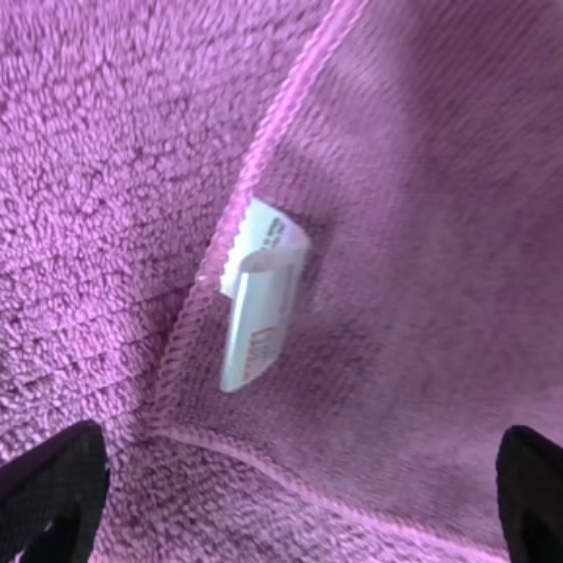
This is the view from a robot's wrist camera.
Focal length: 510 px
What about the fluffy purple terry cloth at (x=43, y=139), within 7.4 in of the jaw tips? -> Yes.
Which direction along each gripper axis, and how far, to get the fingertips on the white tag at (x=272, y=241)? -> Left by 0.2 in, up by 1.3 in, forward by 1.3 in.
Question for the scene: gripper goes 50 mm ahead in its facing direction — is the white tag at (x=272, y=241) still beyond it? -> No.
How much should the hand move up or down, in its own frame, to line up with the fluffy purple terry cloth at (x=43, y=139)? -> Up by 2.2 in.
